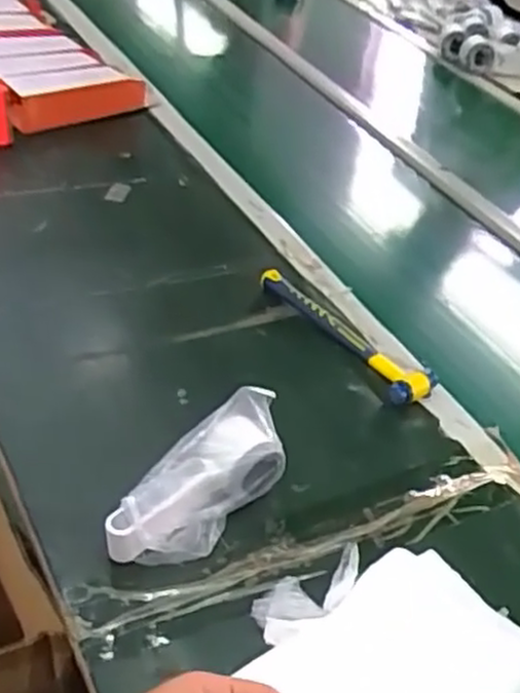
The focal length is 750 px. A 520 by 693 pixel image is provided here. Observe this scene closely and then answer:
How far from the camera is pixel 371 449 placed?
71.4 cm

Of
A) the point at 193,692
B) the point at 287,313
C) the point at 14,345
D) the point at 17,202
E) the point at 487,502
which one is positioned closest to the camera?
the point at 193,692

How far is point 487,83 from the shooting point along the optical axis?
62.72 inches

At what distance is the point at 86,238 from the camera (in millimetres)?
934

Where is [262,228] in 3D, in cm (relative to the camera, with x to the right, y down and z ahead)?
(0.4, -14.6, 101.0)

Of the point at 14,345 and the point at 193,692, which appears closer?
the point at 193,692

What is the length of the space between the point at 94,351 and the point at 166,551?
29.0cm

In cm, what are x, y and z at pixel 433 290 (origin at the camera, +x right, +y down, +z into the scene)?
(53.9, -16.0, 236.5)

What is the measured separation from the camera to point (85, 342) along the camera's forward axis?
802 mm

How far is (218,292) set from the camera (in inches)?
34.96

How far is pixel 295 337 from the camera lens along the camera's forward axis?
0.834 metres

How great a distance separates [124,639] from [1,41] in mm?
1014

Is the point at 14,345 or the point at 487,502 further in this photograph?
the point at 14,345

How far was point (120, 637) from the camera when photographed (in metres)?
0.520

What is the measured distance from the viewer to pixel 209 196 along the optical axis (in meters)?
1.079

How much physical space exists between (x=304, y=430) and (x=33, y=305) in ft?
1.077

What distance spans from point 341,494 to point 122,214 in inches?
20.42

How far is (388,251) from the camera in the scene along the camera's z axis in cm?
233.9

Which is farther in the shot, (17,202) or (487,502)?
(17,202)

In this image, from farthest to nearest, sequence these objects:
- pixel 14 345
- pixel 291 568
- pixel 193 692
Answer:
1. pixel 14 345
2. pixel 291 568
3. pixel 193 692

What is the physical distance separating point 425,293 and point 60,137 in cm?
148.0

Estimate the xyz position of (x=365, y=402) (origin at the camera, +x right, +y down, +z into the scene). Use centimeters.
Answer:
(10.7, 6.1, 75.7)

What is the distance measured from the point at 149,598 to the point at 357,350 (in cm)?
36.6
